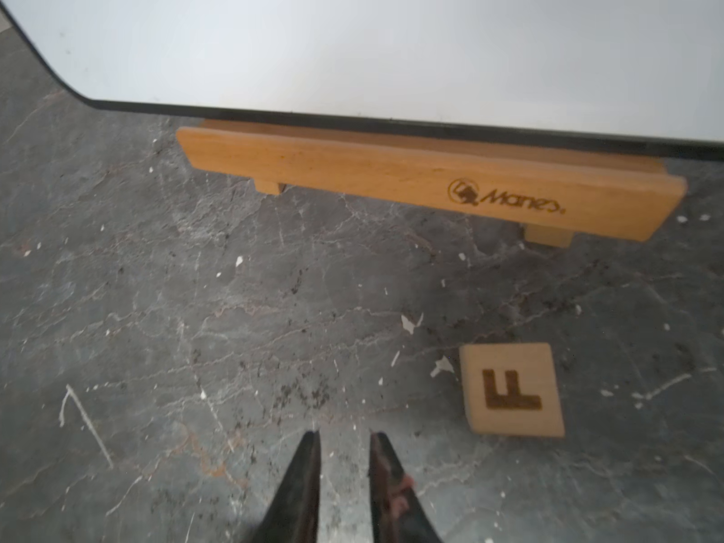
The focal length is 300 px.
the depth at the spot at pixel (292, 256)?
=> 18.2 cm
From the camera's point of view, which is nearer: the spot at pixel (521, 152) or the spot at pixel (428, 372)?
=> the spot at pixel (521, 152)
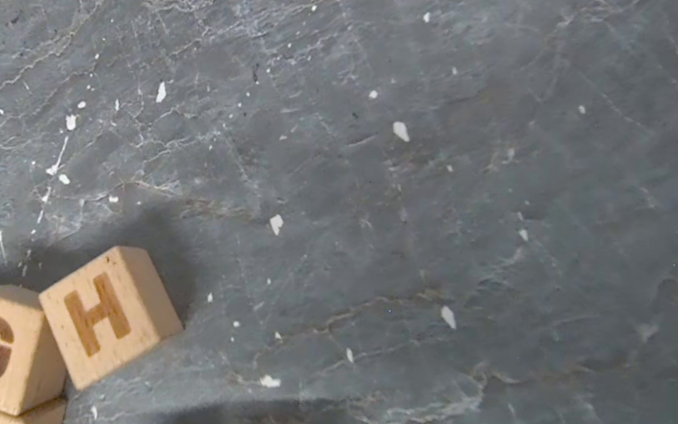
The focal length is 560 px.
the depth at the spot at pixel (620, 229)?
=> 19.6 cm
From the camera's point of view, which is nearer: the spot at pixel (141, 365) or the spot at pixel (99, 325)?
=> the spot at pixel (99, 325)
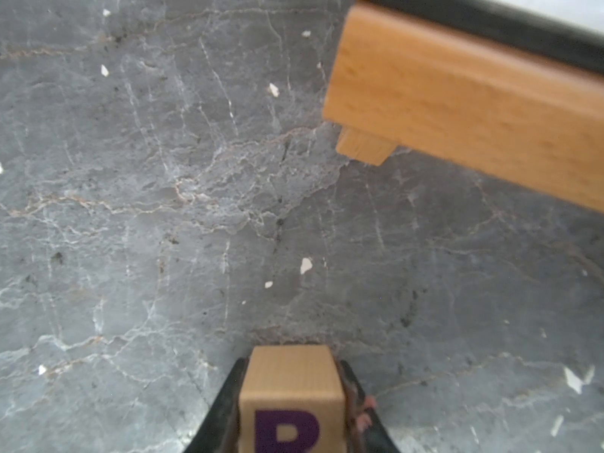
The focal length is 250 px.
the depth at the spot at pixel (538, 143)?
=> 5.0 cm
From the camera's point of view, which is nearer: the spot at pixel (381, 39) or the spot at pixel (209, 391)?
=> the spot at pixel (381, 39)
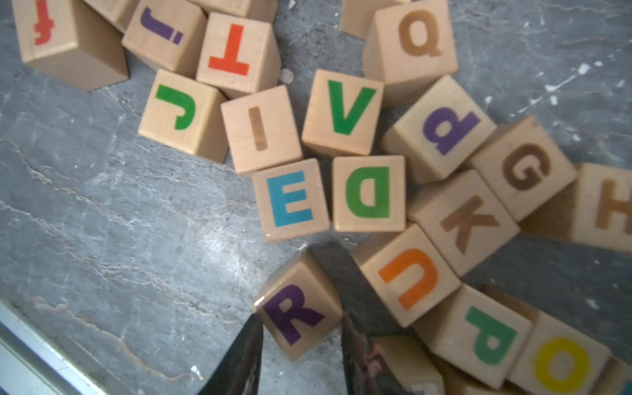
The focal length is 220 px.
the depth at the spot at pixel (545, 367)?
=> 8.7 cm
